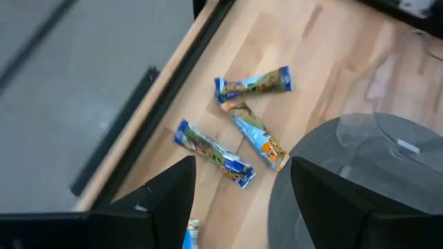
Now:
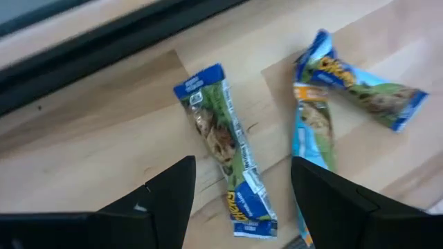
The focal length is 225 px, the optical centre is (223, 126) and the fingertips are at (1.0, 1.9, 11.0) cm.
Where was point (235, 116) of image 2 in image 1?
[202, 134]
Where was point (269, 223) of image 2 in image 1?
[251, 171]
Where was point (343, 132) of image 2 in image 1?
[263, 108]
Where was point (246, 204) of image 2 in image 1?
[232, 167]
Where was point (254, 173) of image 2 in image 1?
[228, 153]
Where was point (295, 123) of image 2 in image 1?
[233, 120]
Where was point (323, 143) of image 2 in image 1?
[249, 120]
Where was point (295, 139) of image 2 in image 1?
[238, 127]
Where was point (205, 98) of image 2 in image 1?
[186, 136]
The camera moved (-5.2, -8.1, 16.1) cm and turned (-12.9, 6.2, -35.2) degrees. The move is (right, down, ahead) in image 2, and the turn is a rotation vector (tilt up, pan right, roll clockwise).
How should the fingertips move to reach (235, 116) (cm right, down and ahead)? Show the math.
Same point in image 1: (202, 134)
Lens distortion: small
Without the rotation = (202, 134) rotated by (12.9, -6.2, 35.2) degrees = (192, 64)
Shift in y = 64 - 116 = -52 px
Pixels from centre = 64 - 126 = -62 px
Depth = (focal length * move down - pixels from centre * move ahead) / shift = (225 * (-8.1) - (-62) * 16.1) / (-52) = (-1822.5 - (-998.2)) / (-52) = -824.3 / (-52) = 15.9 cm
Right of the camera = (x - centre x) * depth / focal length = (235 - 223) * 15.9 / 225 = 0.8 cm
Down from the camera = (y - centre y) * depth / focal length = (116 - 126) * 15.9 / 225 = -0.7 cm
From the fingertips = (right, down, depth) - fingertips = (0.8, -0.7, 15.9) - (1.0, 1.9, 11.0) = (-0.2, -2.6, 4.9) cm
Between the fingers? no
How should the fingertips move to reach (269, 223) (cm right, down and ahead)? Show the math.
Same point in image 1: (251, 171)
Lens distortion: small
Without the rotation = (251, 171) rotated by (12.9, -6.2, 35.2) degrees = (212, 123)
Shift in y = 123 - 223 = -100 px
Pixels from centre = 123 - 126 = -3 px
Depth = (focal length * move down - pixels from centre * move ahead) / shift = (225 * (-8.1) - (-3) * 16.1) / (-100) = (-1822.5 - (-48.3)) / (-100) = -1774.2 / (-100) = 17.7 cm
Right of the camera = (x - centre x) * depth / focal length = (269 - 223) * 17.7 / 225 = 3.6 cm
Down from the camera = (y - centre y) * depth / focal length = (223 - 126) * 17.7 / 225 = 7.6 cm
From the fingertips = (right, down, depth) - fingertips = (3.6, 7.6, 17.7) - (1.0, 1.9, 11.0) = (2.6, 5.7, 6.7) cm
Between the fingers? no
